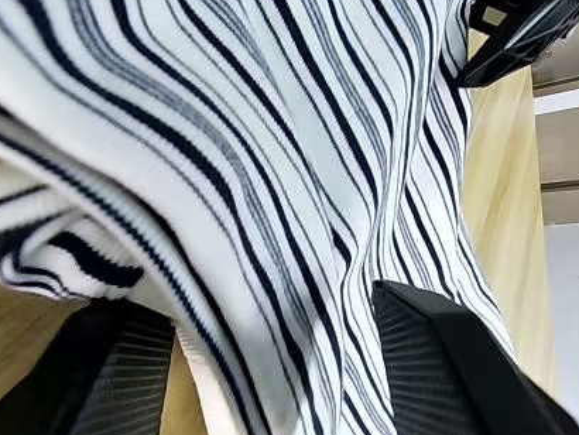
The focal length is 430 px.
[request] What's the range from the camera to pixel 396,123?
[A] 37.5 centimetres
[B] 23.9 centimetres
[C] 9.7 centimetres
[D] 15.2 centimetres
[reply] [D]
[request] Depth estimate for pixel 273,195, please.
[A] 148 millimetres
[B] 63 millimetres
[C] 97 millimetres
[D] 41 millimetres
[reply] [C]
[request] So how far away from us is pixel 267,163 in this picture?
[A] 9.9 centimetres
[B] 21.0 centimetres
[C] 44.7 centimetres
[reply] [A]
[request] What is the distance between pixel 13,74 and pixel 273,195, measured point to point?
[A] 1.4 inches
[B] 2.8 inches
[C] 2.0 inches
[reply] [C]
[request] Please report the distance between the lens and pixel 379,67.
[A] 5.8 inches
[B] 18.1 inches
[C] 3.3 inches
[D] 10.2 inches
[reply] [A]
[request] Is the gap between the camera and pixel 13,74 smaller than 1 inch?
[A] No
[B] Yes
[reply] [A]
